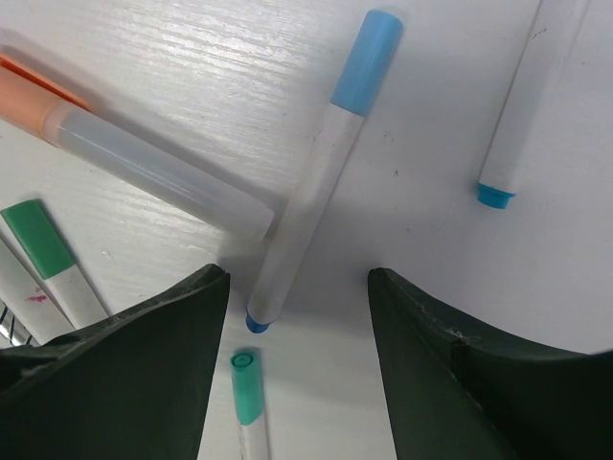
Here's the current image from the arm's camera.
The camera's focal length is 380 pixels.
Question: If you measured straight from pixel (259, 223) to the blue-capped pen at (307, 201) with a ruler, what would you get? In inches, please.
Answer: 0.8

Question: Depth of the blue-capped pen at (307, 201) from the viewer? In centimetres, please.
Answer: 14.0

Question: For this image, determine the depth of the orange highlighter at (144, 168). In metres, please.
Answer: 0.129

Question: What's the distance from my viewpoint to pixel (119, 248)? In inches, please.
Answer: 6.0

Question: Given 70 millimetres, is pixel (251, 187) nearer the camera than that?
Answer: No

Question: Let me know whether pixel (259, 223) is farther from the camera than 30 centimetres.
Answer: No

